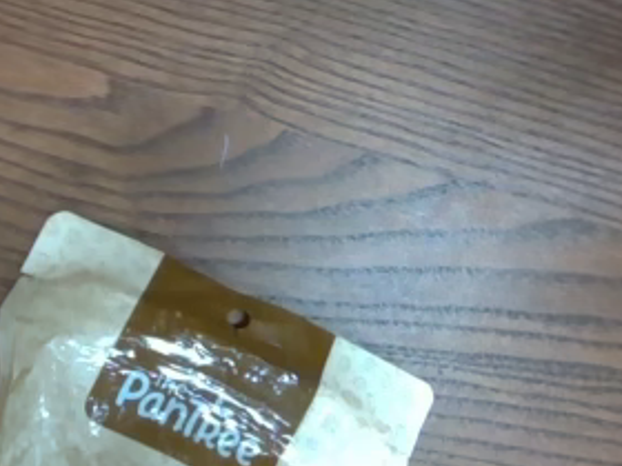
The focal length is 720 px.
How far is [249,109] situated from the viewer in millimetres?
271

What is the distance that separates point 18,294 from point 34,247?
0.068 feet

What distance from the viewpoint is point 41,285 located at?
244 millimetres

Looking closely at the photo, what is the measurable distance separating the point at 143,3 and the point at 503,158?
0.145 metres

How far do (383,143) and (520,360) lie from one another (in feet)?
0.314

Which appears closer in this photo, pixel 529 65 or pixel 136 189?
pixel 136 189

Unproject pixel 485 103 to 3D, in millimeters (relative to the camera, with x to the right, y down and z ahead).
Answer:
(63, -47, 283)

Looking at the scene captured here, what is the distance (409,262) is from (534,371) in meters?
0.062

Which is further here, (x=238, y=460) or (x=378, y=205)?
(x=378, y=205)

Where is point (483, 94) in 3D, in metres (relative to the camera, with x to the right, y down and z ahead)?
(0.062, -0.050, 0.283)

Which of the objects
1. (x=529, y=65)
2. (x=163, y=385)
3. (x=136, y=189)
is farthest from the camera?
(x=529, y=65)

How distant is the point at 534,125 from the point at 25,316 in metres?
0.197

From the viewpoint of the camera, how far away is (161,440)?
9.42 inches

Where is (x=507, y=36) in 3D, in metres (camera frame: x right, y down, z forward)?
(0.071, -0.072, 0.286)

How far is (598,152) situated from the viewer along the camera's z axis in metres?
0.287

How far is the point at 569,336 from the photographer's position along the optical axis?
11.04 inches

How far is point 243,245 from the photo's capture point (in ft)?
0.876

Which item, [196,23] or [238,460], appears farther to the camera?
[196,23]

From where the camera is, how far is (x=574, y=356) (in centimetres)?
28.0

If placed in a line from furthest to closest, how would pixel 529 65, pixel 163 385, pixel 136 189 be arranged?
pixel 529 65 → pixel 136 189 → pixel 163 385

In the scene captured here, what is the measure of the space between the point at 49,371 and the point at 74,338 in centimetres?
1.3

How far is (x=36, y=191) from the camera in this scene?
0.848ft

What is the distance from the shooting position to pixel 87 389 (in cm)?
23.0
